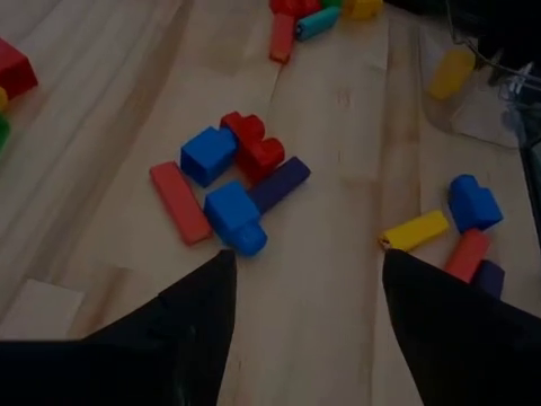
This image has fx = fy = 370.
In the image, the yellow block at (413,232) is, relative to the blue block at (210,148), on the right.
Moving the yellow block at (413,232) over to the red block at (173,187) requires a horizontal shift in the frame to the left.
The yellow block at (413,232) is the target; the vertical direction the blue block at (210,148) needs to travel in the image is down.
